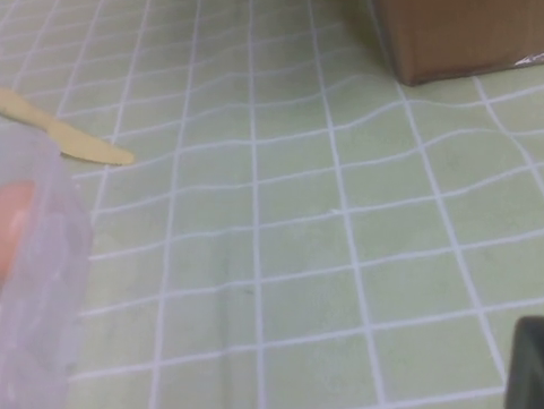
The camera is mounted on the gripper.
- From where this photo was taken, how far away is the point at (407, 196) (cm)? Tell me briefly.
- Its depth is about 35.3 centimeters.
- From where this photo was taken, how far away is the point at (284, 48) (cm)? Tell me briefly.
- Its depth is about 50.5 centimeters.
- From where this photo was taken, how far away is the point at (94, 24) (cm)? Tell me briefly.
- Its depth is about 62.2 centimeters.
